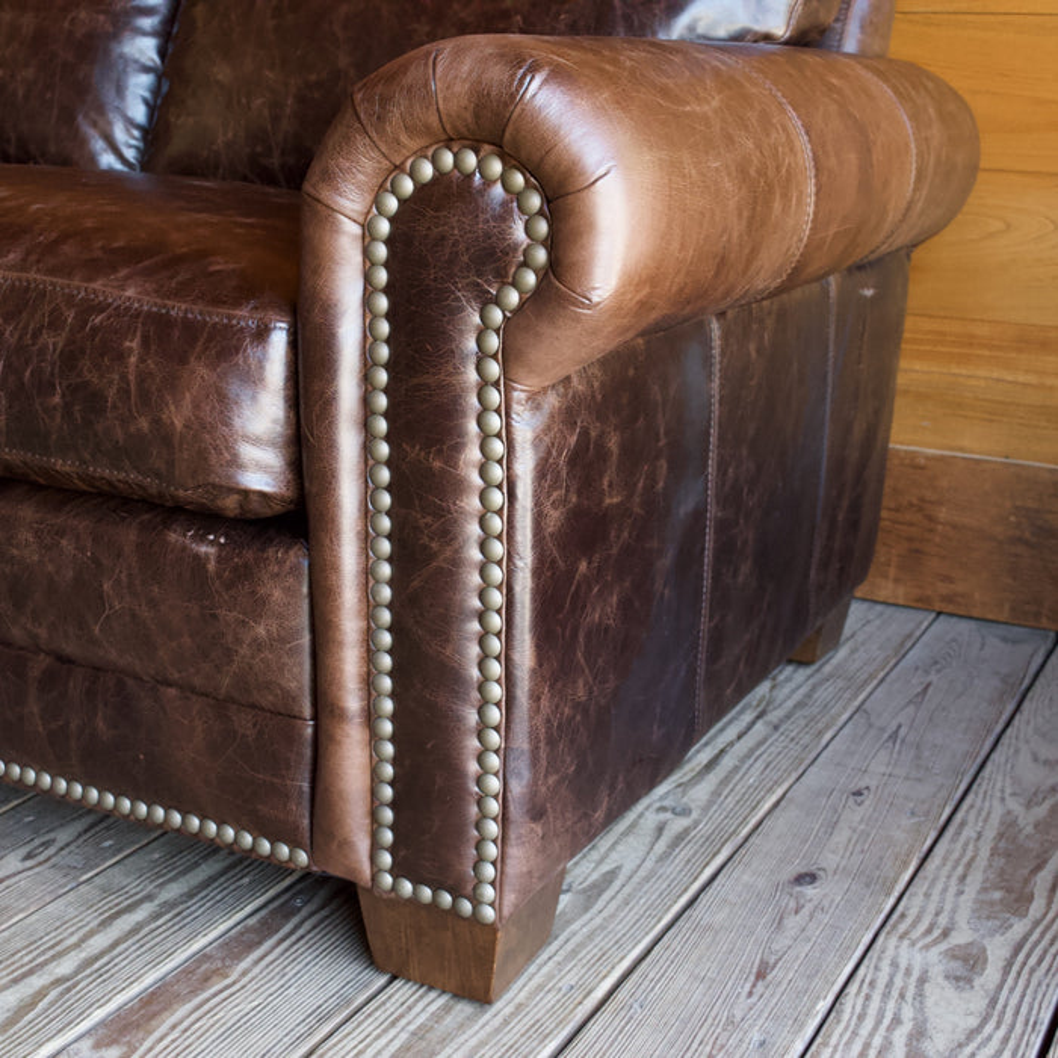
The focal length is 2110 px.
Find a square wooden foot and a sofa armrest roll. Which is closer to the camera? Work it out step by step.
Square wooden foot: pixel (457, 942), depth ≈ 157.6 cm
Sofa armrest roll: pixel (668, 168), depth ≈ 140.1 cm
Comparison: 140.1 < 157.6
Closer to the camera: sofa armrest roll
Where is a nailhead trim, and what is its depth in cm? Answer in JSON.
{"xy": [485, 522], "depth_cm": 145.0}
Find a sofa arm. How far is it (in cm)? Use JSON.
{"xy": [637, 419], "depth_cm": 157.4}
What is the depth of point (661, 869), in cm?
178.8
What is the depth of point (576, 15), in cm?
192.8
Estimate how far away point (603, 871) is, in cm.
178.5
